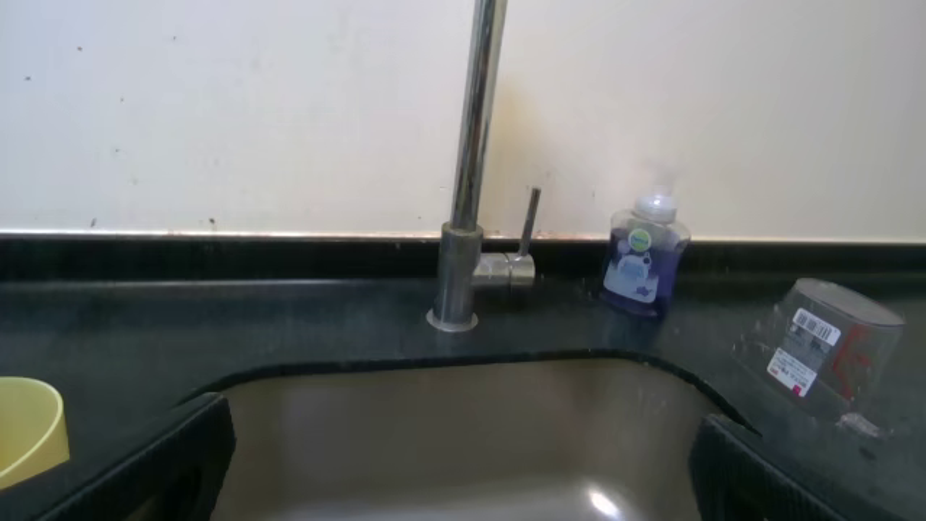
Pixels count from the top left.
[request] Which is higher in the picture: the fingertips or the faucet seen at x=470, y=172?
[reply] the faucet seen at x=470, y=172
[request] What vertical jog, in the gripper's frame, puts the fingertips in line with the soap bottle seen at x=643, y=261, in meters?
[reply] down by 0.157
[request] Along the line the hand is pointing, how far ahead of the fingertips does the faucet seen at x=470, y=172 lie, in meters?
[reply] 0.303
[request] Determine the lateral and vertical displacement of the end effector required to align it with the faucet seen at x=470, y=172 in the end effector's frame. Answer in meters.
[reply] right by 0.002, down by 0.044
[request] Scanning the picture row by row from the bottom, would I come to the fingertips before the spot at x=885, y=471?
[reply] no
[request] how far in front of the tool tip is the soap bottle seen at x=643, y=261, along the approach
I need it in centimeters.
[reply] 36.7
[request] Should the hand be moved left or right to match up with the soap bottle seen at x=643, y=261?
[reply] right
